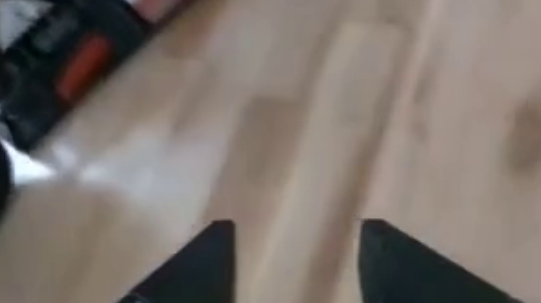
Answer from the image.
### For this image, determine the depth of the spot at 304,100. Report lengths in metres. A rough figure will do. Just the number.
0.33

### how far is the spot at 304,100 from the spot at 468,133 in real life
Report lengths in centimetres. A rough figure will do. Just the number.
9

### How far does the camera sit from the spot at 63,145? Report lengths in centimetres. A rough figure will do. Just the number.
40

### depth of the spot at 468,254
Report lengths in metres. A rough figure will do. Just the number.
0.26

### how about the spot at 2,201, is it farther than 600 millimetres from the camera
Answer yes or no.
No.

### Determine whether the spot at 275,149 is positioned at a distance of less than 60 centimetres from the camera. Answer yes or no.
Yes.

